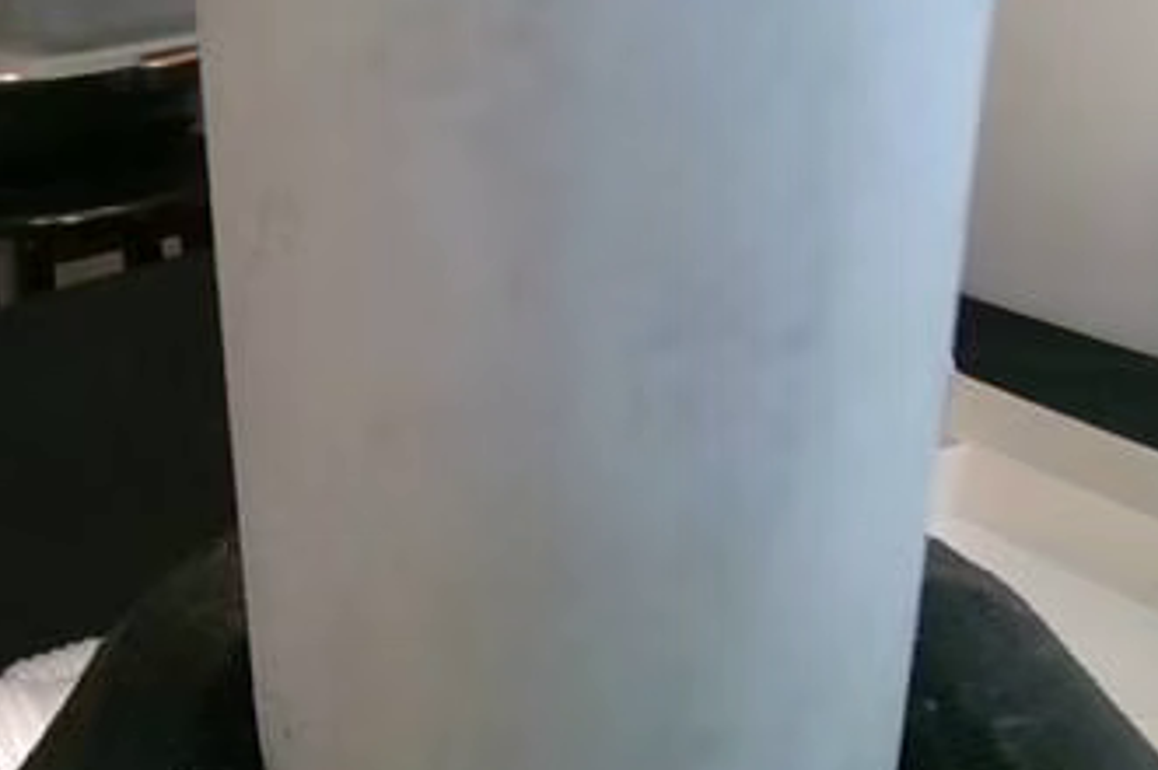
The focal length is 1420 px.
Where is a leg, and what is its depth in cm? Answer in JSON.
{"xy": [596, 260], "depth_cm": 5.3}
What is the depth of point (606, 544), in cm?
5.5
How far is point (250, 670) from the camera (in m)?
0.075
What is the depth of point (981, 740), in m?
0.066
